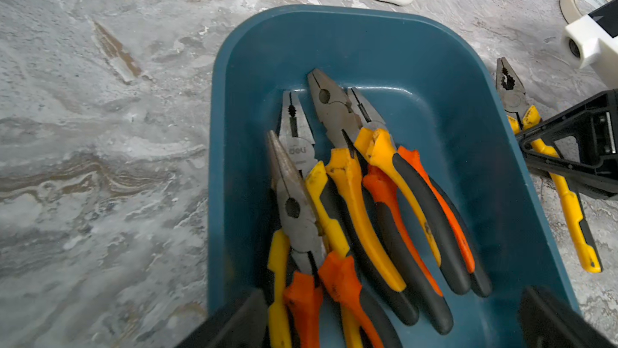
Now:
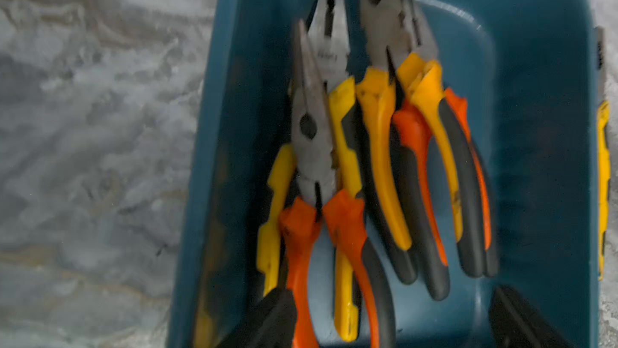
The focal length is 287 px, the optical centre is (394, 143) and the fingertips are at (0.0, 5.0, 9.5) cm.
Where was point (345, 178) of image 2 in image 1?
[332, 242]
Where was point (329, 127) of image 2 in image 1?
[310, 203]
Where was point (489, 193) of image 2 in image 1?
[460, 220]
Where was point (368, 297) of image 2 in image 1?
[376, 340]
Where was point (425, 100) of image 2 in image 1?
[381, 158]
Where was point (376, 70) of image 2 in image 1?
[338, 150]
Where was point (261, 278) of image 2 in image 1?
out of view
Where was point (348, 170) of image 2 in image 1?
[334, 235]
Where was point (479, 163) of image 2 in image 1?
[443, 196]
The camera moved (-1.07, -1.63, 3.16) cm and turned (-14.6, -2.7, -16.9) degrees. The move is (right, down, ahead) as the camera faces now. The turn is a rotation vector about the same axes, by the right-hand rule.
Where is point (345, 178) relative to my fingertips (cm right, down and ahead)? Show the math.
Same point in image 1: (332, 242)
Lens distortion: small, but non-square pixels can throw off triangulation
Depth by eye: about 14.3 cm
Right of the camera: about -2.5 cm
Down from the camera: about 1.6 cm
Offset = (right, down, depth) - fingertips = (-2.5, 1.6, 14.3) - (0.0, 5.0, 9.5) = (-2.5, -3.4, 4.8) cm
Is that point where the fingertips would close? no
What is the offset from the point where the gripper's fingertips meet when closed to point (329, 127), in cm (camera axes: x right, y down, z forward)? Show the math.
Same point in image 1: (310, 203)
Lens distortion: small, but non-square pixels can throw off triangulation
Depth by eye: about 12.8 cm
Right of the camera = (x - centre x) * depth / focal length = (329 - 394) * 12.8 / 287 = -2.9 cm
Down from the camera = (y - centre y) * depth / focal length = (127 - 143) * 12.8 / 287 = -0.7 cm
Offset = (right, down, depth) - fingertips = (-2.9, -0.7, 12.8) - (0.0, 5.0, 9.5) = (-2.9, -5.7, 3.3) cm
Is that point where the fingertips would close? no
